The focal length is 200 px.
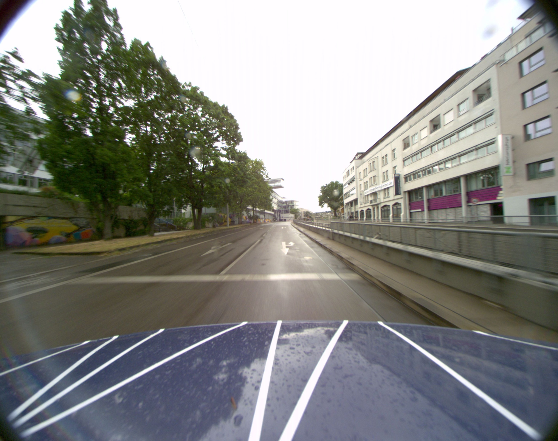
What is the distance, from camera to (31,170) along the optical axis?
16.3m

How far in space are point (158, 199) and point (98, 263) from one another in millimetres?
8758

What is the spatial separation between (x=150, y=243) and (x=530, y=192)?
3186 cm

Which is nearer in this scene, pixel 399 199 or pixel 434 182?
pixel 434 182

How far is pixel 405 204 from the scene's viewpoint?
35.8m

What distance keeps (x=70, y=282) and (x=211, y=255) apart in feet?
15.3

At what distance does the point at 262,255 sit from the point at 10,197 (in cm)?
1910

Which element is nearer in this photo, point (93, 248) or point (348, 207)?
point (93, 248)

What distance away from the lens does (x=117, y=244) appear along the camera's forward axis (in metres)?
12.8

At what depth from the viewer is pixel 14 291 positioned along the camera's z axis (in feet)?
16.5

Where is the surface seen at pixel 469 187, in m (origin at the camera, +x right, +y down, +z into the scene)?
(23.80, -4.43, 24.59)

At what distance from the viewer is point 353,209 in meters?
64.9

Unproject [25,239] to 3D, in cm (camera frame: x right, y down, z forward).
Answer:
(-1867, 124, 1438)

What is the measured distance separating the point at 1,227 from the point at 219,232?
51.3 ft

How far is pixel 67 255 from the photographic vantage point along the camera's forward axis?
9689 mm

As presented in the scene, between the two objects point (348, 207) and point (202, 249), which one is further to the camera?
point (348, 207)

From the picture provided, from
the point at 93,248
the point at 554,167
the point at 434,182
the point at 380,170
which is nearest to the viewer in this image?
the point at 93,248

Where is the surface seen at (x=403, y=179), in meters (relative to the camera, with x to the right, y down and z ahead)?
(22.59, -7.97, 35.98)

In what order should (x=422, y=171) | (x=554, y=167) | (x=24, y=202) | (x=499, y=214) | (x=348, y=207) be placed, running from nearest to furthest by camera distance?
(x=24, y=202)
(x=554, y=167)
(x=499, y=214)
(x=422, y=171)
(x=348, y=207)

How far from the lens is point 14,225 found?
13.8 meters

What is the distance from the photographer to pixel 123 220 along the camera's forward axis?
2185 centimetres

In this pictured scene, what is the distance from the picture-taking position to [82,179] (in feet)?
40.9

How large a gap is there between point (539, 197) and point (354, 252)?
2176 cm
